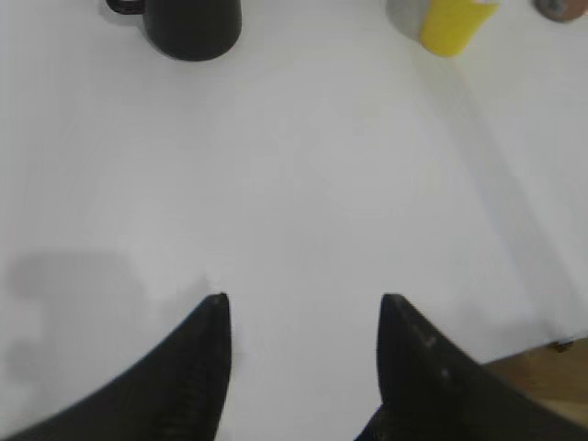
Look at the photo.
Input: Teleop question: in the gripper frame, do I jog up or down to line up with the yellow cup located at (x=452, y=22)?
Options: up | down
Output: up
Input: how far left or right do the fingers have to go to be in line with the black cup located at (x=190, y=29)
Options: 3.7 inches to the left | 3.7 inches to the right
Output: 3.7 inches to the left
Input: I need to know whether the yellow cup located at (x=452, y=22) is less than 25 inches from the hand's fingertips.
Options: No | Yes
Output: Yes
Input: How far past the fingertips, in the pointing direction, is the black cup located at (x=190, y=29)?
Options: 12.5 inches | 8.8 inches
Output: 12.5 inches
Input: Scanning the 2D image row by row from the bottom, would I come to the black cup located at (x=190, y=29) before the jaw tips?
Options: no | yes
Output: no
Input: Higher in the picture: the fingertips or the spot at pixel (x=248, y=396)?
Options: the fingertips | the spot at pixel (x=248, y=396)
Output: the fingertips
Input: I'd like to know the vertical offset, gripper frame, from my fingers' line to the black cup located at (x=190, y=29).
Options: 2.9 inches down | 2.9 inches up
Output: 2.9 inches up
